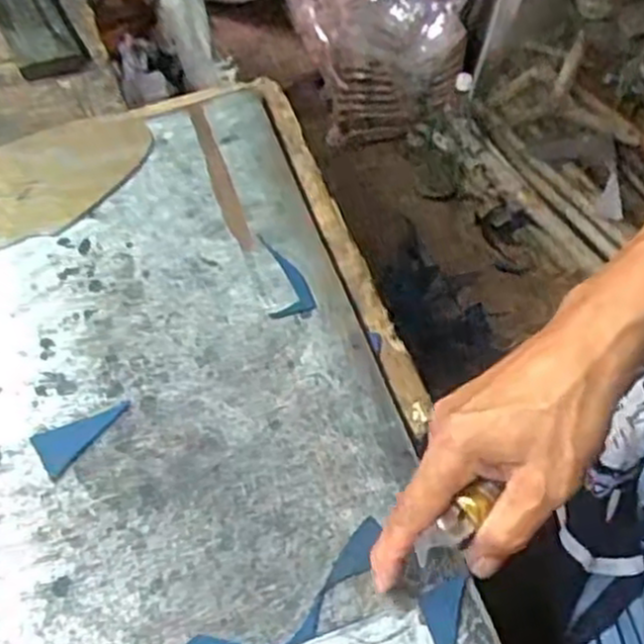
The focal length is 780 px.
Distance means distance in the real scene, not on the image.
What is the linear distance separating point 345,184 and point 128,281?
1.366 m

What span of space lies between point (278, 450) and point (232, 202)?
0.596 feet

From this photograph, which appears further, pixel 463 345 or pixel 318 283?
pixel 463 345

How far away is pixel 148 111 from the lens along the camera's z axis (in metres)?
0.587

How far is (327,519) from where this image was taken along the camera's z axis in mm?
416

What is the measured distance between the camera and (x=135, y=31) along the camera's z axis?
45.40 inches

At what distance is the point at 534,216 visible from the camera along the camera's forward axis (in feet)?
5.628

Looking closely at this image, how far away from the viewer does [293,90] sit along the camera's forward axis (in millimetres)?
1991

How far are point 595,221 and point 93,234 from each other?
134.7 centimetres

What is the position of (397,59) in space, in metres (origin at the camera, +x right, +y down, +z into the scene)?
(0.164, -0.564, 1.722)

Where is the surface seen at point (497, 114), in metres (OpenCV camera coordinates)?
(0.413, -0.488, 1.859)

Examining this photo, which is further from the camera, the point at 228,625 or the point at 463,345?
the point at 463,345

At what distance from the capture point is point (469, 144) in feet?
5.905

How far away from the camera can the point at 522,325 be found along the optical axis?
1613 millimetres

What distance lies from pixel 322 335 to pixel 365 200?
135.4cm

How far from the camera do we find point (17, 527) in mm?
423

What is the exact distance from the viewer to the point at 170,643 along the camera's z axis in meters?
0.384

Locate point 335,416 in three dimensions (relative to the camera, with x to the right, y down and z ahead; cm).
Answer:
(0.8, 5.4, 44.7)

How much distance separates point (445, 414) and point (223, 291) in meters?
0.193

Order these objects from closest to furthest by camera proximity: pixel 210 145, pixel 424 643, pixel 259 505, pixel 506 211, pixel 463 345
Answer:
1. pixel 424 643
2. pixel 259 505
3. pixel 210 145
4. pixel 463 345
5. pixel 506 211

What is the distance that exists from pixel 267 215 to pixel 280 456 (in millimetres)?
174

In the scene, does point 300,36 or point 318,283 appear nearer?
point 318,283

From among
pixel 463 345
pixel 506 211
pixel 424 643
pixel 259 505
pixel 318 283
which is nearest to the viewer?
pixel 424 643
